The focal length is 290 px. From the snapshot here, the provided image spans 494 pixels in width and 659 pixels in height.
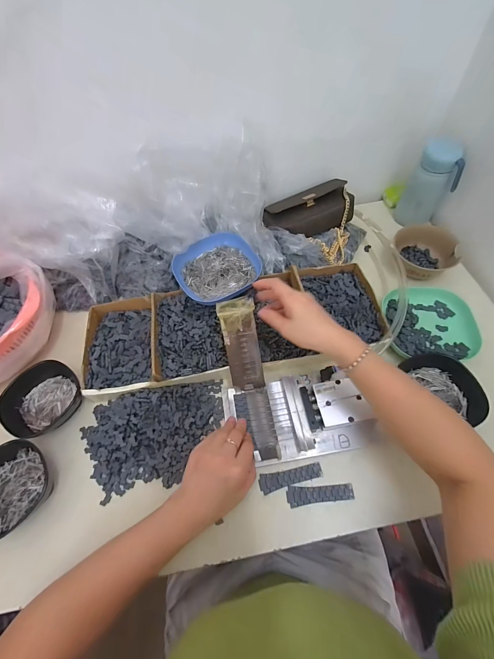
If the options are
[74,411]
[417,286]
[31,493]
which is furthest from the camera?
[417,286]

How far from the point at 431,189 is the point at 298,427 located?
51.0 centimetres

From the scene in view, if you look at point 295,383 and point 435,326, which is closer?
point 295,383

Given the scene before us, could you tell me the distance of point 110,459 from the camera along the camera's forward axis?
401 mm

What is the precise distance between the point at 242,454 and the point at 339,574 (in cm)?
29.9

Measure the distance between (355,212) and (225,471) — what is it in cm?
53.0

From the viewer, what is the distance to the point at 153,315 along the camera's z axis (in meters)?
0.468

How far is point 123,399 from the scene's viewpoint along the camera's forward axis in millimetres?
432

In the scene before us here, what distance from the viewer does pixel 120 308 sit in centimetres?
52.0

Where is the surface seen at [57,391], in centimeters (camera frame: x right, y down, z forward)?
(-29.9, 9.8, 45.0)

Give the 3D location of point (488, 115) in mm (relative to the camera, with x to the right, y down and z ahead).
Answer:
(423, -374, 502)

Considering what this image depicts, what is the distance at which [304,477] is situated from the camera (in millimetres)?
385

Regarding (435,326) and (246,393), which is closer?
(246,393)

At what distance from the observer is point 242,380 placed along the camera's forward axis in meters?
0.426

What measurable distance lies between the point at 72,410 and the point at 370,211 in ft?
2.338

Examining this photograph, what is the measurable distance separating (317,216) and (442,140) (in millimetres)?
238

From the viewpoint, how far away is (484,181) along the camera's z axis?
51.0 centimetres

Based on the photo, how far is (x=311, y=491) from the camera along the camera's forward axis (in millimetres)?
377

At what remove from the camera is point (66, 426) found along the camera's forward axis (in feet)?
1.415

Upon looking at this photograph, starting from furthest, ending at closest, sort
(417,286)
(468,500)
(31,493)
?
(417,286) → (31,493) → (468,500)

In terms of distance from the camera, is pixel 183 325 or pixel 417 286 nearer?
pixel 183 325

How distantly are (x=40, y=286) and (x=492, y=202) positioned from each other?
2.516ft

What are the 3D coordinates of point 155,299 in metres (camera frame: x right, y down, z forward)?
(-0.159, -0.052, 0.495)
